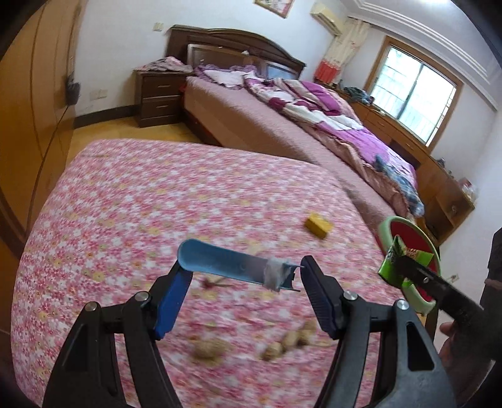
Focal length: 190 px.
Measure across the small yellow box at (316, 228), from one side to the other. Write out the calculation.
Physical size ≈ 3.0 cm
Edge pixels: (312, 234), (323, 218)
Size in pixels = √((323 - 312)² + (234 - 218)²) = 19 px
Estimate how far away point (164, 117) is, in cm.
150.0
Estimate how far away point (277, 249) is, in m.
0.241
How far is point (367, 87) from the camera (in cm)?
243.0
